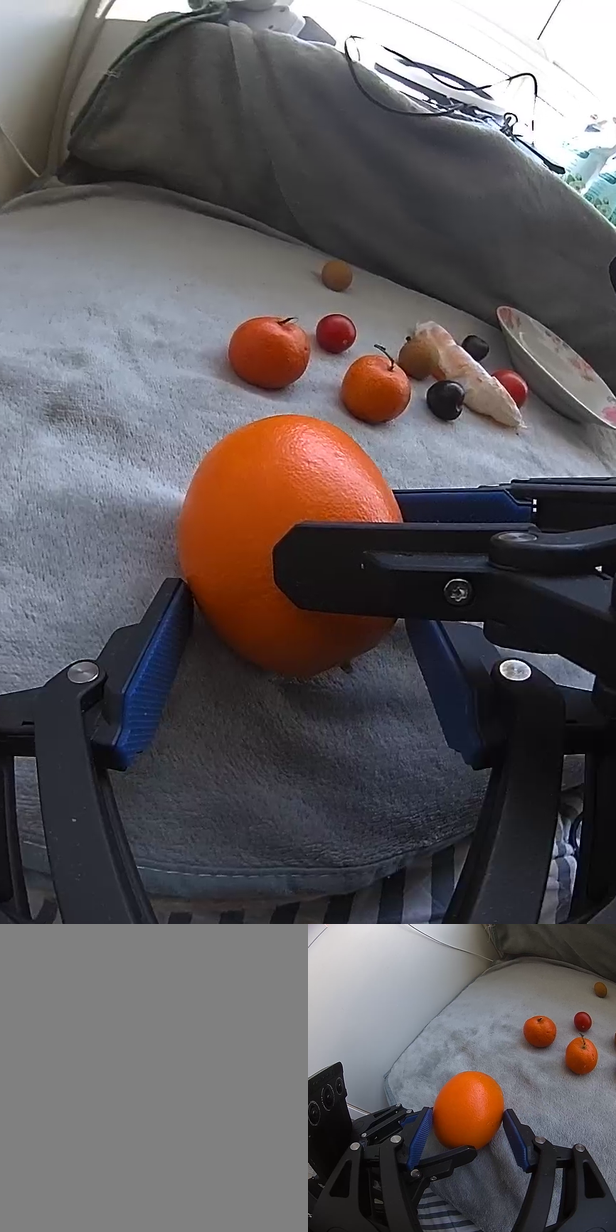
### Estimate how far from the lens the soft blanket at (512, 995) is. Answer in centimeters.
About 22 centimeters

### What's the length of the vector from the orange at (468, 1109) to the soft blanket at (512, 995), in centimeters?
About 22 centimeters

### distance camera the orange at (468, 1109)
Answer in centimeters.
About 11 centimeters

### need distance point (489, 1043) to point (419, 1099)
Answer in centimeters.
About 13 centimeters

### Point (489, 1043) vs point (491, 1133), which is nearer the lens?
Point (491, 1133)

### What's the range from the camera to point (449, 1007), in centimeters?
About 31 centimeters

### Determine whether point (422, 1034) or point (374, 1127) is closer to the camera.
Point (374, 1127)

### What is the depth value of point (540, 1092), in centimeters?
About 13 centimeters

